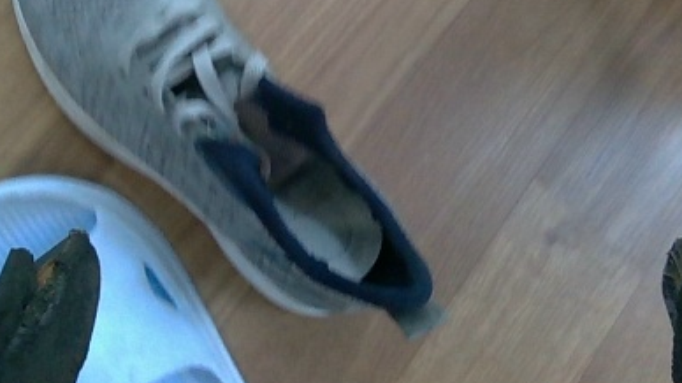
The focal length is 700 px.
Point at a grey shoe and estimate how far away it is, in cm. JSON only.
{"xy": [132, 43], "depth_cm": 33.4}
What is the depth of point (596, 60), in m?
0.45
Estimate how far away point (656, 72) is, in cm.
45.3
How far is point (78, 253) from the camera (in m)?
0.09
